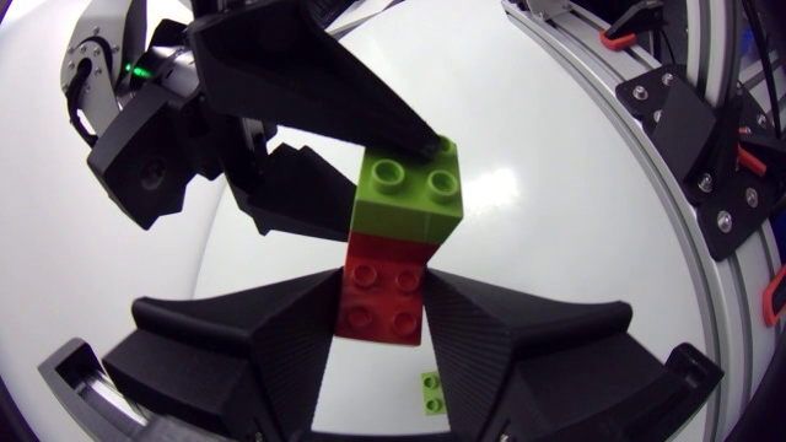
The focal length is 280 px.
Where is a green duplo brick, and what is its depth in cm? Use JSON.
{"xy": [409, 195], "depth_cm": 7.5}
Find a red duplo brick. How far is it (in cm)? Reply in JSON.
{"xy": [382, 298], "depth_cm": 9.3}
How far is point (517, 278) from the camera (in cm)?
18.7
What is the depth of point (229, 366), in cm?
3.3
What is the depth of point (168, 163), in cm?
10.1
